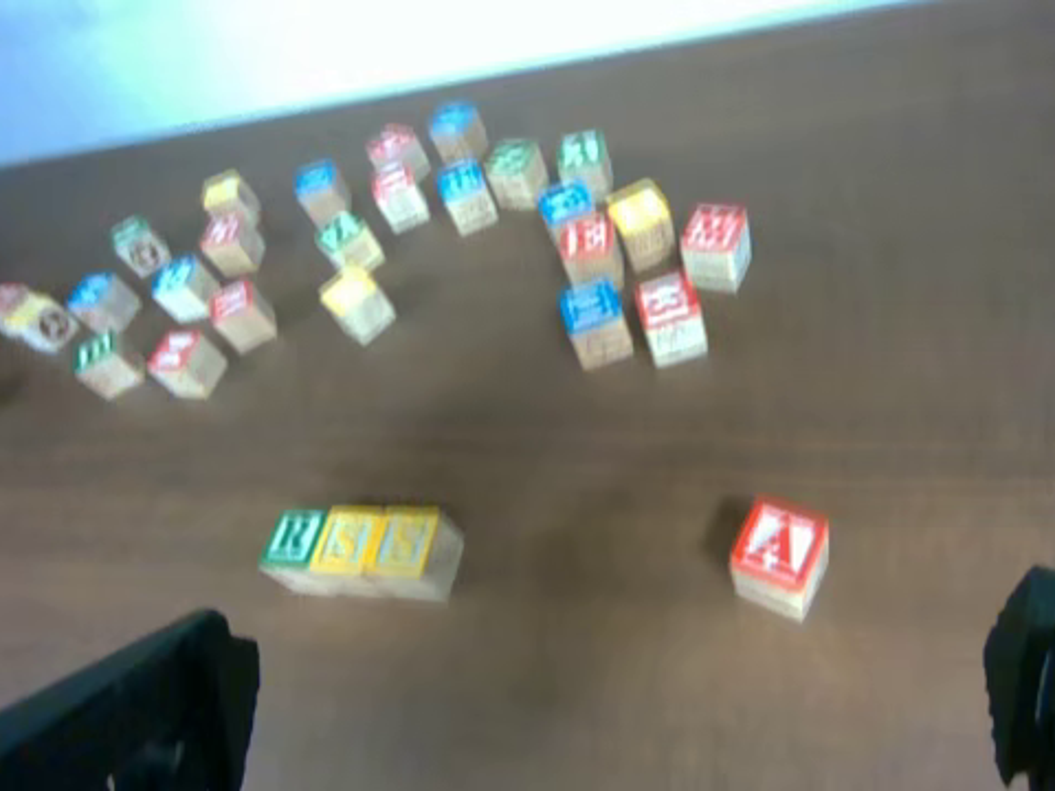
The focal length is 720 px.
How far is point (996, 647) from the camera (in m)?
0.10
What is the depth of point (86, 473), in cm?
46.0
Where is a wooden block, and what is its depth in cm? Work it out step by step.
Pixel: (779, 559)
Opposite edges: (761, 606), (800, 508)
Size in pixels = sqrt((800 - 761)^2 + (606 - 508)^2) = 105 px
True size ≈ 4.4 cm
Distance from the camera = focal length * true size / size in pixels = 720 * 4.4 / 105 = 30.2 cm
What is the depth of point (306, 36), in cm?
64.8
